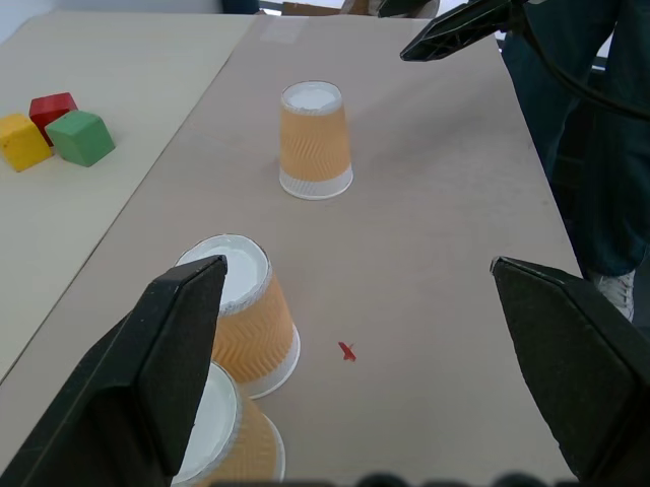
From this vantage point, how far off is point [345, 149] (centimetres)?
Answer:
~35.8 cm
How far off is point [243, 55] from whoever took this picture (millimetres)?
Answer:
~602 mm
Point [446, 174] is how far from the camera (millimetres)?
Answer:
~394 mm
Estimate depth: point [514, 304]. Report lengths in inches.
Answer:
~3.6 in
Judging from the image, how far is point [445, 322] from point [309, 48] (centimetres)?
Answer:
~49.7 cm
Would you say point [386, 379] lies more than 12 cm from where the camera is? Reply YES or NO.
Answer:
YES
